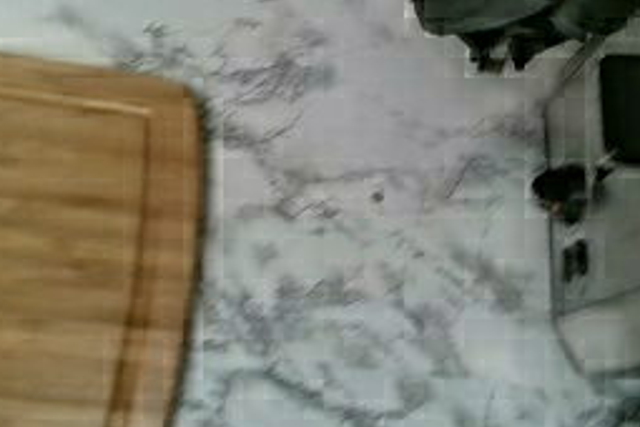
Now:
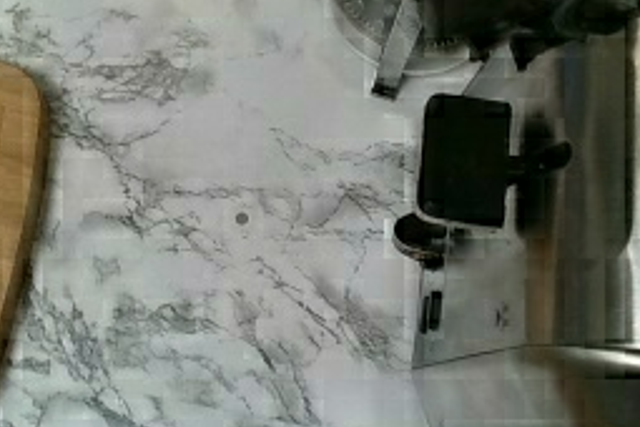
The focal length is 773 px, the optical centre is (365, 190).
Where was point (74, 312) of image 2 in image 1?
[242, 296]
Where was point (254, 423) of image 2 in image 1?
[413, 379]
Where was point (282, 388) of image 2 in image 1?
[432, 346]
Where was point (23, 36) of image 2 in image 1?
[163, 52]
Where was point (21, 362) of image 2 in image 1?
[202, 345]
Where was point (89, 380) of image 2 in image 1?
[263, 354]
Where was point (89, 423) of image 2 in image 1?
[268, 393]
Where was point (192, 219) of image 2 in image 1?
[333, 203]
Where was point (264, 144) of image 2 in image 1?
[389, 129]
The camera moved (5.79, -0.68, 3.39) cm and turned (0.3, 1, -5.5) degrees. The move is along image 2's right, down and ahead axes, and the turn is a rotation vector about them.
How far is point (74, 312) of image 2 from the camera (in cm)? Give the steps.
Match in image 1: (242, 296)
Lens distortion: small
Corrected for the turn = (242, 296) rotated by (-0.3, -1, 5.5) degrees = (218, 287)
Parallax in x = 218 - 74 = 144 px
Pixels from centre = 218 - 365 = -147 px
Depth = (focal length * move right - pixels from centre * move ahead) / parallax = (773 * 5.79 - (-147) * 3.39) / 144 = (4475.67 - (-498.33)) / 144 = 4974 / 144 = 34.5 cm
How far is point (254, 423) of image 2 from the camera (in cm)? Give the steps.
Match in image 1: (413, 379)
Lens distortion: small
Corrected for the turn = (413, 379) rotated by (-0.3, -1, 5.5) degrees = (381, 386)
Parallax in x = 381 - 254 = 127 px
Pixels from centre = 381 - 365 = 16 px
Depth = (focal length * move right - pixels from centre * move ahead) / parallax = (773 * 5.79 - 16 * 3.39) / 127 = (4475.67 - 54.24) / 127 = 4421.43 / 127 = 34.8 cm
